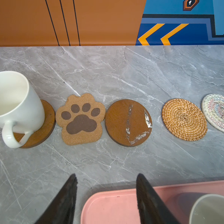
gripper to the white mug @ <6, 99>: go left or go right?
left
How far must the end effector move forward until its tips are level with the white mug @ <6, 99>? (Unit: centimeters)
approximately 16.2 cm
